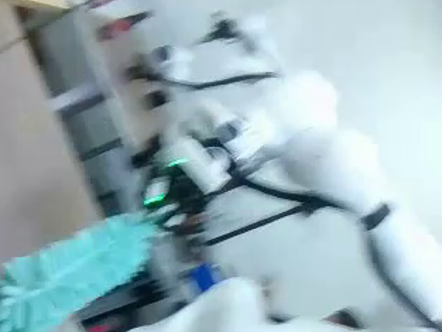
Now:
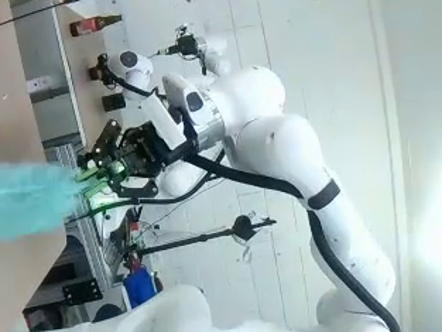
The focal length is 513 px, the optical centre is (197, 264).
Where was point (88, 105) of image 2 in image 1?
[130, 107]
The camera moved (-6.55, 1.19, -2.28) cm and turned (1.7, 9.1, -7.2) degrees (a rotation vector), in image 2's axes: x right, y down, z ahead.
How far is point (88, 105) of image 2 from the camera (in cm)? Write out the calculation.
Match in image 1: (130, 107)
Lens distortion: too large to triangulate
Estimated depth ≈ 153.3 cm
